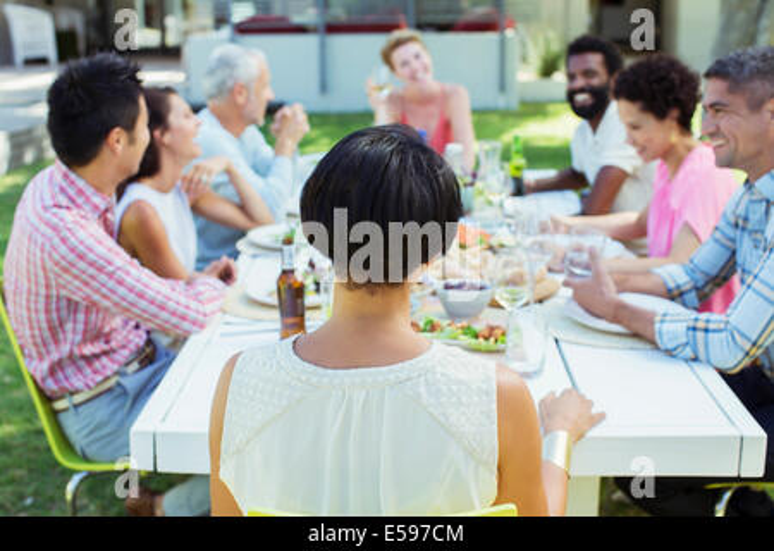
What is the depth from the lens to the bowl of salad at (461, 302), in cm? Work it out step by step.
Opposite edges: (437, 295), (491, 295)
Actual size across the view ≈ 14.0 cm
Size in the image = 491 - 437 = 54 px
Focal length ≈ 900 px
Distance = focal length × actual size / size in the image = 900 × 14.0 / 54 = 233.3 cm
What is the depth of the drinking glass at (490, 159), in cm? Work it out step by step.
Opposite edges: (484, 140), (484, 178)
Actual size across the view ≈ 16.4 cm
Size in the image = 178 - 140 = 38 px
Distance = focal length × actual size / size in the image = 900 × 16.4 / 38 = 388.4 cm
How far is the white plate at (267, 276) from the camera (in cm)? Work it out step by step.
Opposite edges: (243, 292), (320, 295)
Actual size across the view ≈ 23.2 cm
Size in the image = √((320 - 243)² + (295 - 292)²) = 77 px
Distance = focal length × actual size / size in the image = 900 × 23.2 / 77 = 271.2 cm
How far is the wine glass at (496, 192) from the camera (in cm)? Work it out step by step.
Opposite edges: (498, 170), (501, 215)
Actual size across the view ≈ 18.6 cm
Size in the image = √((501 - 498)² + (215 - 170)²) = 45 px
Distance = focal length × actual size / size in the image = 900 × 18.6 / 45 = 372.0 cm
